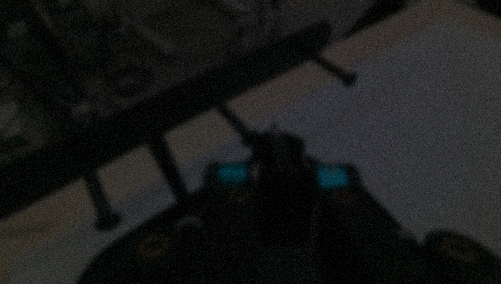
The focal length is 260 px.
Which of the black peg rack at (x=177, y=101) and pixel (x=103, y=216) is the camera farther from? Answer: black peg rack at (x=177, y=101)
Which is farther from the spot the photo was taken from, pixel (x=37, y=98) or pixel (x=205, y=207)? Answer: pixel (x=37, y=98)
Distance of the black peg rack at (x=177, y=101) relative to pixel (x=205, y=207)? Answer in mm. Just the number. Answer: 70
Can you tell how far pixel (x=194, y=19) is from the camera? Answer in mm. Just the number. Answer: 1729
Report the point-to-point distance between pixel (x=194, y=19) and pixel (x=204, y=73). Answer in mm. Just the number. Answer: 1823
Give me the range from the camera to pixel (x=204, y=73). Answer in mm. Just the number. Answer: 128
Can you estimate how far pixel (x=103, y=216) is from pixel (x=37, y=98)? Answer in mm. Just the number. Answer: 1425
